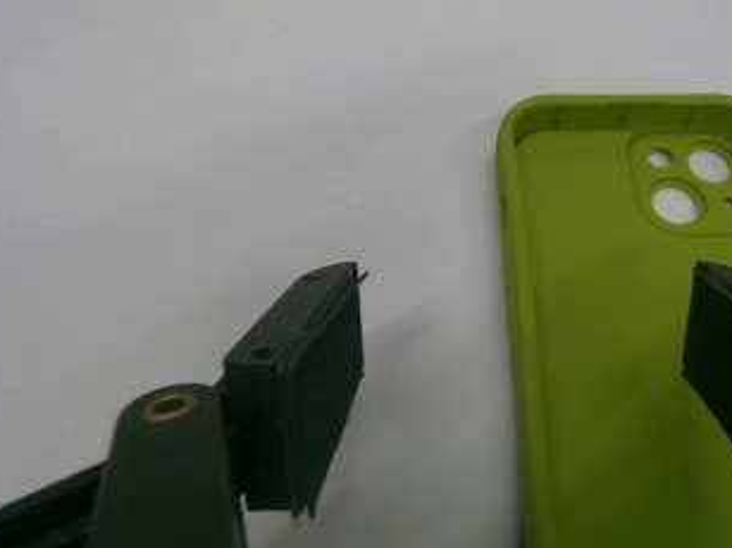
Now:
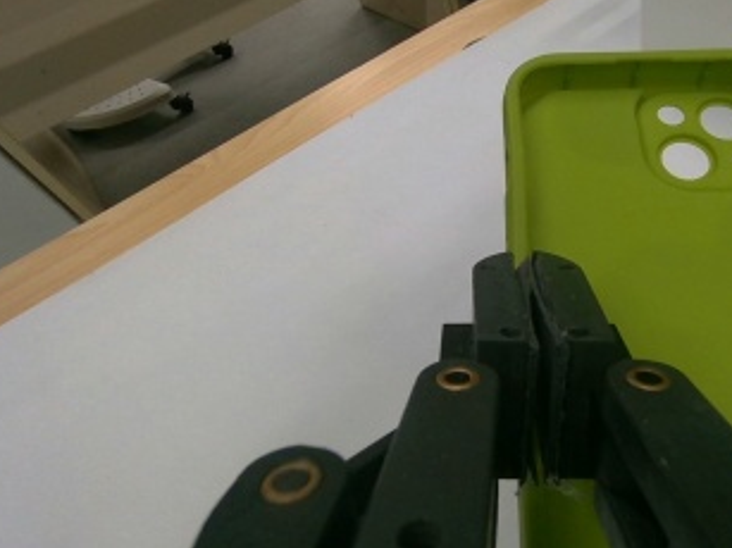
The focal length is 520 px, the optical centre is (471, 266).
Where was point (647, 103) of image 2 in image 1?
moved
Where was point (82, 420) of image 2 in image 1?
[11, 226]
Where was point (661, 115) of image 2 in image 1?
moved
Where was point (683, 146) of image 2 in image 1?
moved
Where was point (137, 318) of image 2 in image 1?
[129, 58]
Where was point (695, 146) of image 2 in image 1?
moved
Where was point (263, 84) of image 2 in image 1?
out of view
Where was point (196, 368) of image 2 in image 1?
[250, 177]
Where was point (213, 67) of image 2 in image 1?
out of view
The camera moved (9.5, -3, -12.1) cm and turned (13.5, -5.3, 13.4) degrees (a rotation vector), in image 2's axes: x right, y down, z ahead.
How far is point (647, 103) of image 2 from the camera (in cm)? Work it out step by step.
In image 1: it moved, so can't triangulate
Estimated depth ≈ 13.4 cm
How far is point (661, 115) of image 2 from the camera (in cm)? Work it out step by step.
In image 1: it moved, so can't triangulate
Estimated depth ≈ 13.1 cm
